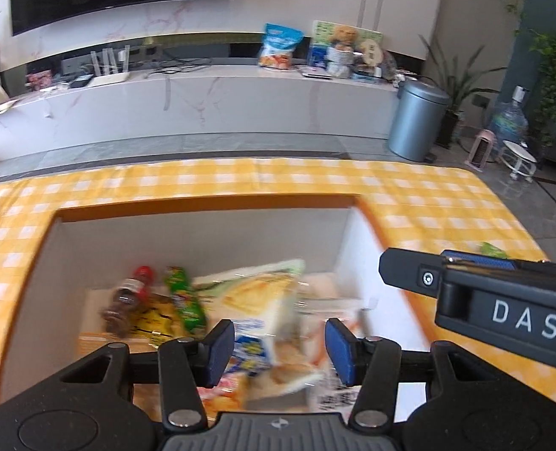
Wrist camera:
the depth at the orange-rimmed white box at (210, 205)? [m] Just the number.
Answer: 0.277
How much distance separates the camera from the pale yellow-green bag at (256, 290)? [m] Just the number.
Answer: 0.259
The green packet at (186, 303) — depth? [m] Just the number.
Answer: 0.261
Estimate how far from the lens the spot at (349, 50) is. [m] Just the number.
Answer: 1.423
